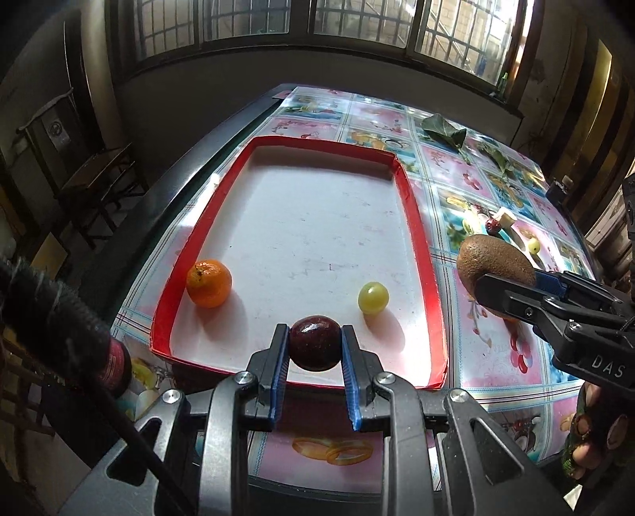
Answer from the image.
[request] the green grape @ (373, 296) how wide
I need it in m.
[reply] 0.024
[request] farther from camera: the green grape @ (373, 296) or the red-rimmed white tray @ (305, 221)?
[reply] red-rimmed white tray
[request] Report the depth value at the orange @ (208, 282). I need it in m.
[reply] 0.163
